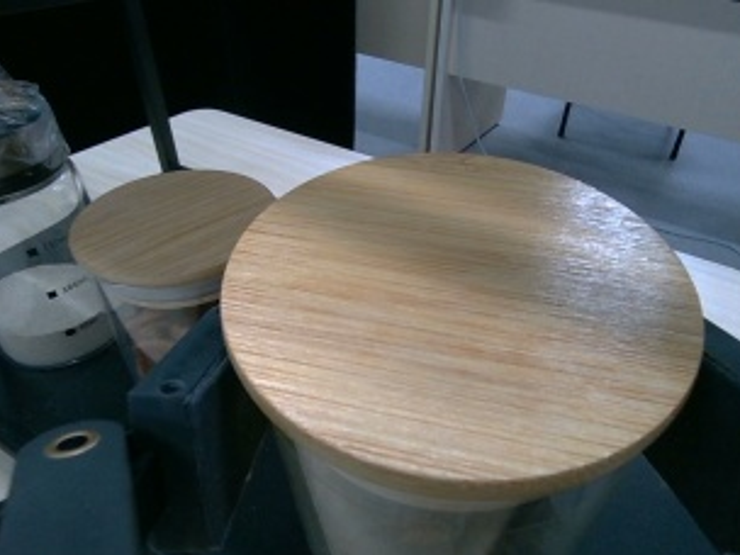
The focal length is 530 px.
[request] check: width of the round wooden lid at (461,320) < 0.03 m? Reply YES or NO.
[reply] NO
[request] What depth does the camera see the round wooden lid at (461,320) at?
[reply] 6.1 cm
